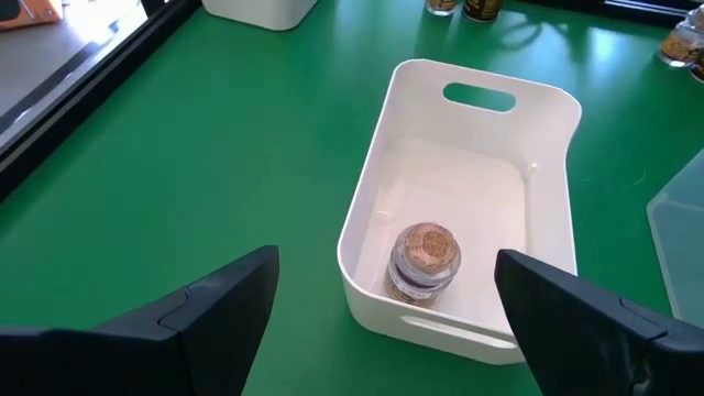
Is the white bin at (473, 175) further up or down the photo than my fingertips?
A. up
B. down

A.

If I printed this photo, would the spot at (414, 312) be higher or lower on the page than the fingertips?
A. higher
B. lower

B.

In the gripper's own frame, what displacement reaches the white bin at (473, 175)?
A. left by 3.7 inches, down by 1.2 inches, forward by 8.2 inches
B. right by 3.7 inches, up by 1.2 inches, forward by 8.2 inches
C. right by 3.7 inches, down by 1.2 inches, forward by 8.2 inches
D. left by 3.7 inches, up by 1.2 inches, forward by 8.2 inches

C.

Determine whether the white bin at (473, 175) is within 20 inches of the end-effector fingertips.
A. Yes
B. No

A.

